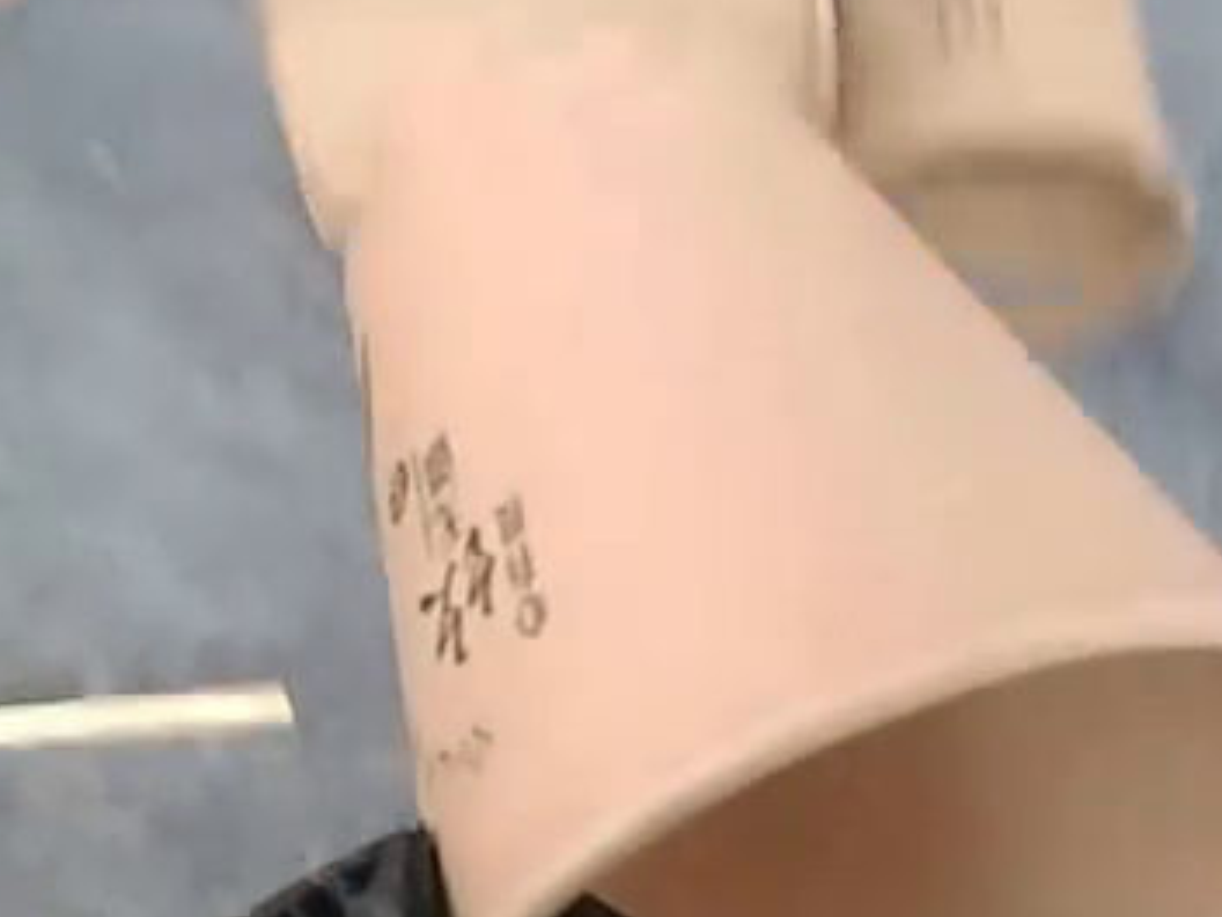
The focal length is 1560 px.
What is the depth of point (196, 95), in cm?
29.6
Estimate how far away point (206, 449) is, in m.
0.289
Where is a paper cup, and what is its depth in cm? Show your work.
Position in the image: (1001, 109)
Edge pixels: (844, 112), (1141, 42)
Span in the image = sqrt((1141 - 844)^2 + (112 - 42)^2) = 305 px
Physical span ≈ 5.4 cm
Distance from the camera = focal length * physical span / span in the image = 1560 * 5.4 / 305 = 27.6 cm
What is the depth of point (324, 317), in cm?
29.8
